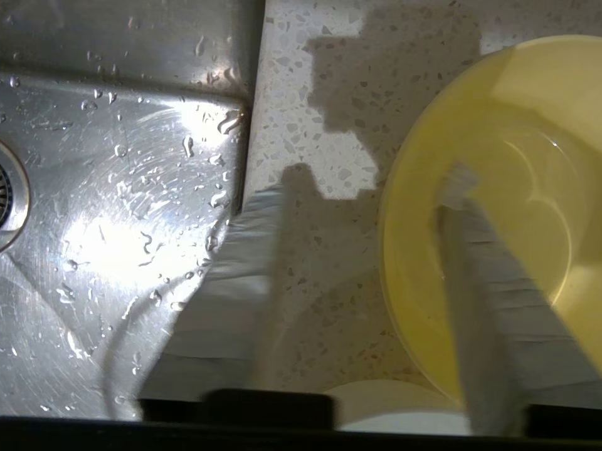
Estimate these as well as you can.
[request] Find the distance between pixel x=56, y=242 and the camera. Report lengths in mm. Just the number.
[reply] 367
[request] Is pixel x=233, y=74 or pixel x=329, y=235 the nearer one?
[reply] pixel x=329, y=235
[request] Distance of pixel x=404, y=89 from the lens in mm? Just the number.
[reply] 161
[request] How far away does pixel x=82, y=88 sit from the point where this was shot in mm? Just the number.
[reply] 354
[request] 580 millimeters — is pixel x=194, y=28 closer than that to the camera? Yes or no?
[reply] Yes.
